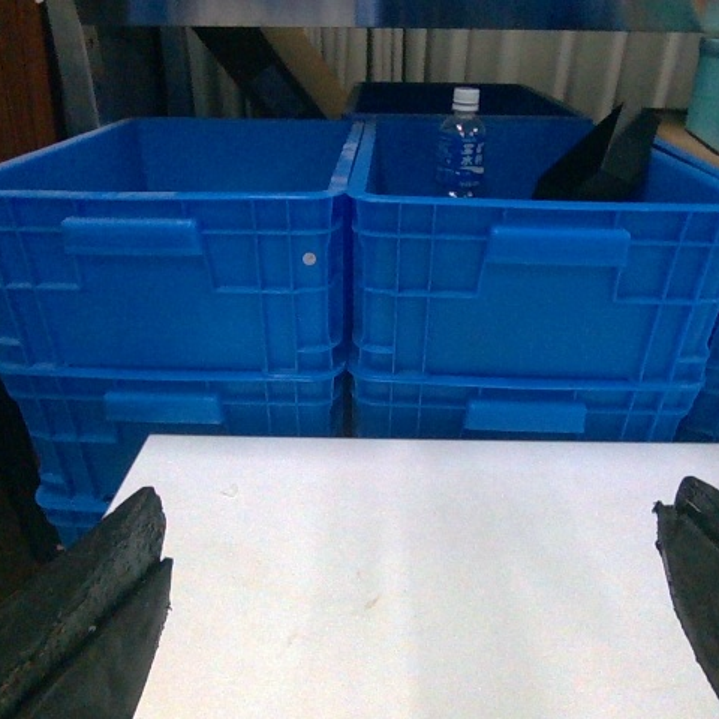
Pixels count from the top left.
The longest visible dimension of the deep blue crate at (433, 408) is 29.6 centimetres.
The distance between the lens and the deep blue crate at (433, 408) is 54.0 centimetres.
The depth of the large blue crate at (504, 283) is 47.7 centimetres.
